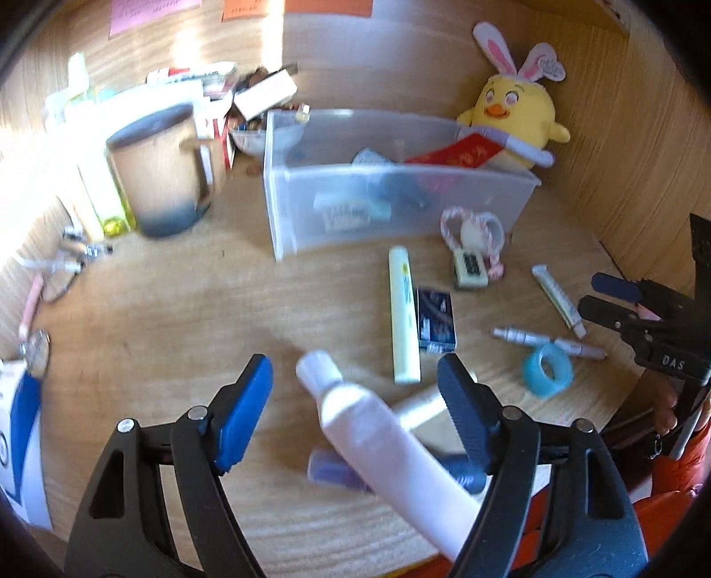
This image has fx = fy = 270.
farther item, the point at (245,379) vs the point at (335,317):
the point at (335,317)
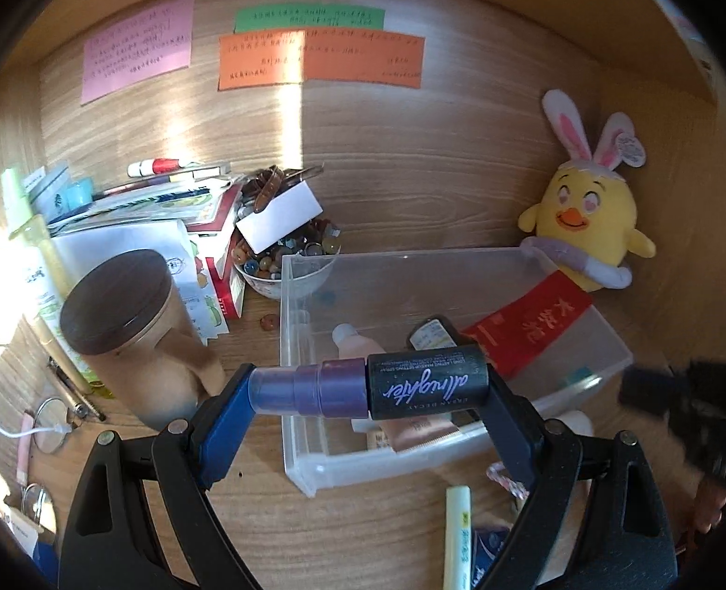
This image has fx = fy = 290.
farther item, the point at (323,277) vs the point at (534,403):
the point at (323,277)
